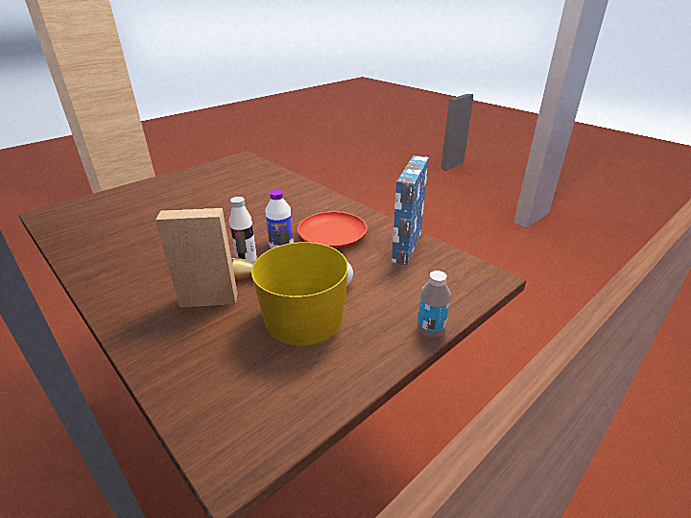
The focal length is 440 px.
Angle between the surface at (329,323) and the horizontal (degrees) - 83 degrees
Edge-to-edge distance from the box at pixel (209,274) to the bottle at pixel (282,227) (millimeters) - 187 millimetres
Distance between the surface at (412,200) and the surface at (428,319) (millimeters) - 273 millimetres
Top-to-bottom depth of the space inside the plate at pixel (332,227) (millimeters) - 19 millimetres
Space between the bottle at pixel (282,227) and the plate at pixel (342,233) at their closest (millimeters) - 16 millimetres
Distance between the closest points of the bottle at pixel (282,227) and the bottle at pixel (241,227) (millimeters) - 46 millimetres
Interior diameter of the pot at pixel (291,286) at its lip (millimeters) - 174 millimetres
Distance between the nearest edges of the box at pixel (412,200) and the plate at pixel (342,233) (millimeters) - 89 millimetres
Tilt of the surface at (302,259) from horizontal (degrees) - 85 degrees
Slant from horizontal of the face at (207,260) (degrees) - 90 degrees
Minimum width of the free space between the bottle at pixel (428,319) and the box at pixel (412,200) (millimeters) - 189 millimetres
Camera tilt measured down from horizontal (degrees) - 33 degrees
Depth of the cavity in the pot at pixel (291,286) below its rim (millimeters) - 122 millimetres
